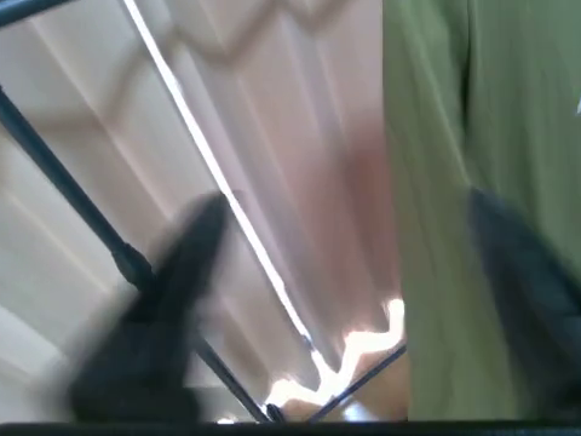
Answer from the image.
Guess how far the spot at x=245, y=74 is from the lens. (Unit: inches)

Around 24.1 in

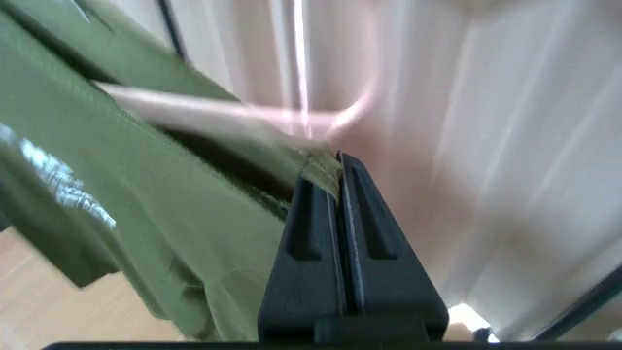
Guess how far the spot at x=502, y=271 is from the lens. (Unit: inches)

Around 29.7 in

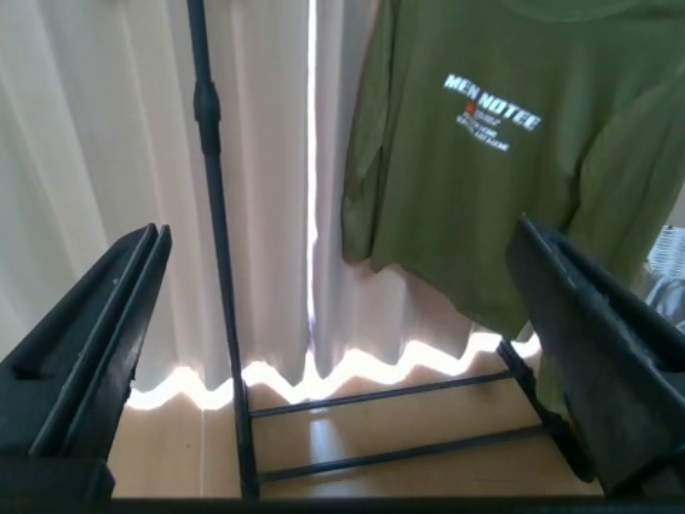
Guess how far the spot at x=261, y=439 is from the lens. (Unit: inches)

Around 43.2 in

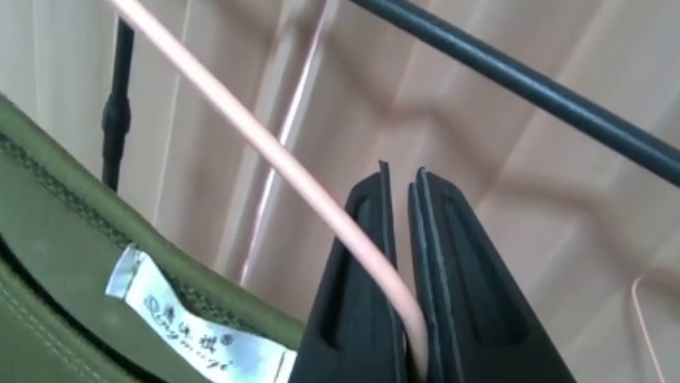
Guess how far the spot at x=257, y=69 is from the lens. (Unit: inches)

Around 26.2 in

